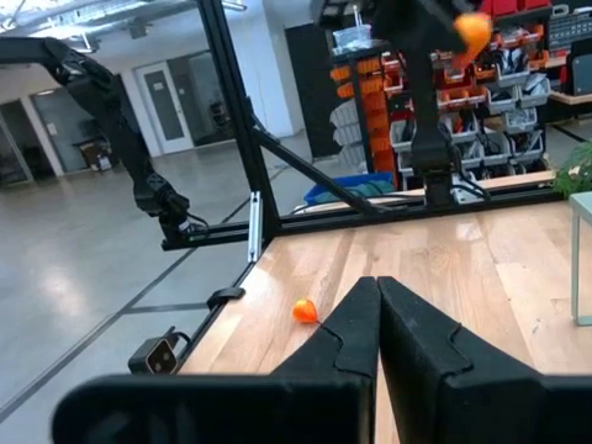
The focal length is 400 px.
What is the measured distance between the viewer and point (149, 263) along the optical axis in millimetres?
3251

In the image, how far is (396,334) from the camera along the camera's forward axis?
79mm

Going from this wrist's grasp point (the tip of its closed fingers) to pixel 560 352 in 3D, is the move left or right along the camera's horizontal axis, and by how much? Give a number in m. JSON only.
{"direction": "right", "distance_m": 0.250}

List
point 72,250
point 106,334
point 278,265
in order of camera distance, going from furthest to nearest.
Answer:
1. point 72,250
2. point 106,334
3. point 278,265

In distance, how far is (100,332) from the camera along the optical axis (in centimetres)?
242.0

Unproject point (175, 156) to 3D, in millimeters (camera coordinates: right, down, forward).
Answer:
(-1491, -826, 5202)

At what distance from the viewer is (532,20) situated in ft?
6.725

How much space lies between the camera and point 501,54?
2.105 m

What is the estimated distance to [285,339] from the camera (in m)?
0.530

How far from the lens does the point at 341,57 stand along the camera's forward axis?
2.843m

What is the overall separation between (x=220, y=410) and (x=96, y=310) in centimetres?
301.1

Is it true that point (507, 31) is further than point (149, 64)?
No

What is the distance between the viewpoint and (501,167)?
2.341 meters

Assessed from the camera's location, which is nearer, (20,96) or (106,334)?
(106,334)

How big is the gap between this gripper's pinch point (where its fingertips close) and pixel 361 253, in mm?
616

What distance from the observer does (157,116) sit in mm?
4975

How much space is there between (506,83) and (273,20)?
351.4cm

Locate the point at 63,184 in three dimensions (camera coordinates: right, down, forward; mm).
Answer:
(-2811, -456, 5157)

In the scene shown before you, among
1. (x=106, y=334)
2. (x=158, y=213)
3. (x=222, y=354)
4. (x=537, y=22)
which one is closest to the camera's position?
(x=222, y=354)

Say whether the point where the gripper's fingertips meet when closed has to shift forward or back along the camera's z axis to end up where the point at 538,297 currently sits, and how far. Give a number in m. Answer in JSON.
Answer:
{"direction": "forward", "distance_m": 0.361}

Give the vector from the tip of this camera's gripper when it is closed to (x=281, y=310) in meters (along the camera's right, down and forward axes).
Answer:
(-0.041, 0.112, 0.495)

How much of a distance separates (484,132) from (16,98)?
16.271 ft

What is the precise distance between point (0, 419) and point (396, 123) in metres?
2.553

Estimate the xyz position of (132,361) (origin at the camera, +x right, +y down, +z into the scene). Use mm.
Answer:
(-188, 162, 480)

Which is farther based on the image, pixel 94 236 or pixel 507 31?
pixel 94 236

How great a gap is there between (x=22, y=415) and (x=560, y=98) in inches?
122.55

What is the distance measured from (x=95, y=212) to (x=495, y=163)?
14.579ft
